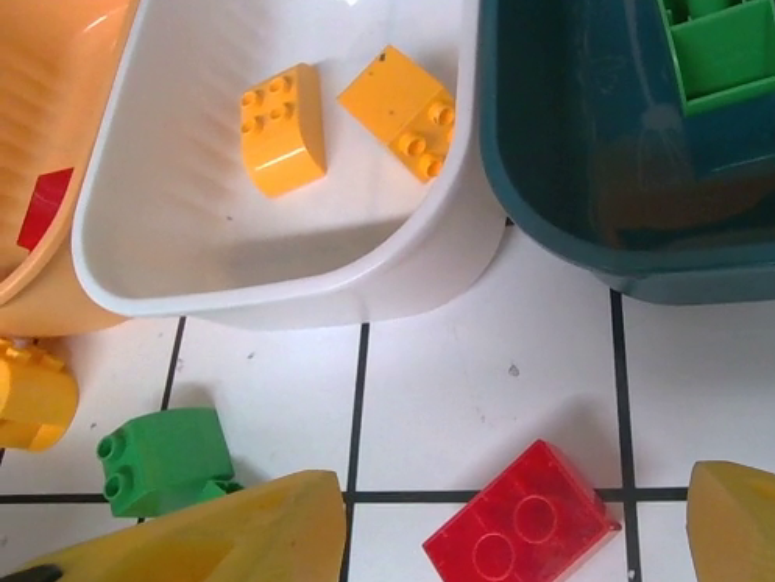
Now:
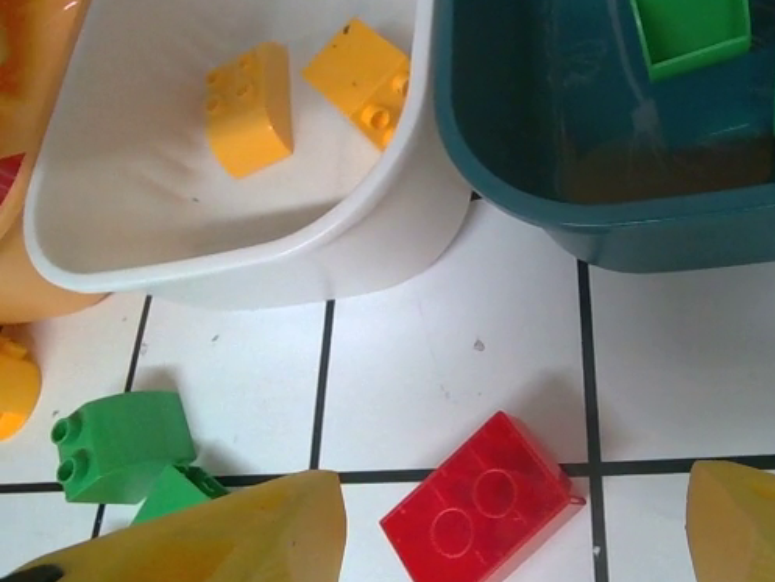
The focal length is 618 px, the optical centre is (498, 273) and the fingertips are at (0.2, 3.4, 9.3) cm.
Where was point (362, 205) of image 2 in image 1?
[409, 241]
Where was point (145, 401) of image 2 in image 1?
[184, 419]
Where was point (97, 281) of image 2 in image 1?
[142, 307]
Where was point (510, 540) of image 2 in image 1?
[550, 565]
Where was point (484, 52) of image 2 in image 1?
[524, 88]
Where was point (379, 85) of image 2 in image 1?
[416, 113]
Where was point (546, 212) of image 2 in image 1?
[584, 254]
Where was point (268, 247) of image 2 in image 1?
[317, 280]
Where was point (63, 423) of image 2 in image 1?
[108, 440]
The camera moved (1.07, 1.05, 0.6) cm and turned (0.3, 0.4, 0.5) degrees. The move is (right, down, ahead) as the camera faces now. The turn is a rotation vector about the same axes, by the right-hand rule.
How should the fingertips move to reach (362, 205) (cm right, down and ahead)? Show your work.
Match in image 1: (409, 241)
Lens distortion: small
Corrected for the turn = (409, 241) rotated by (-0.3, -0.4, -0.5) degrees = (404, 245)
Disparity in x = 404 - 362 = 42 px
Pixels from centre = 404 - 498 = -94 px
Depth = (focal length * move right - pixels from centre * move ahead) / disparity = (618 * 1.07 - (-94) * 0.6) / 42 = (661.26 - (-56.4)) / 42 = 717.66 / 42 = 17.1 cm
Right of the camera = (x - centre x) * depth / focal length = (362 - 498) * 17.1 / 618 = -3.8 cm
Down from the camera = (y - centre y) * depth / focal length = (205 - 273) * 17.1 / 618 = -1.9 cm
From the fingertips = (right, down, depth) - fingertips = (-3.8, -1.9, 17.1) - (0.2, 3.4, 9.3) = (-4.0, -5.3, 7.8) cm
Is that point where the fingertips would close? no
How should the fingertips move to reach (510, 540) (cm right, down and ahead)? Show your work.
Match in image 1: (550, 565)
Lens distortion: small
Corrected for the turn = (550, 565) rotated by (-0.3, -0.4, -0.5) degrees = (548, 568)
Disparity in x = 548 - 510 = 38 px
Pixels from centre = 548 - 498 = 50 px
Depth = (focal length * move right - pixels from centre * move ahead) / disparity = (618 * 1.07 - 50 * 0.6) / 38 = (661.26 - 30) / 38 = 631.26 / 38 = 16.6 cm
Right of the camera = (x - centre x) * depth / focal length = (510 - 498) * 16.6 / 618 = 0.3 cm
Down from the camera = (y - centre y) * depth / focal length = (540 - 273) * 16.6 / 618 = 7.2 cm
From the fingertips = (right, down, depth) - fingertips = (0.3, 7.2, 16.6) - (0.2, 3.4, 9.3) = (0.1, 3.8, 7.3) cm
Is that point where the fingertips would close? no
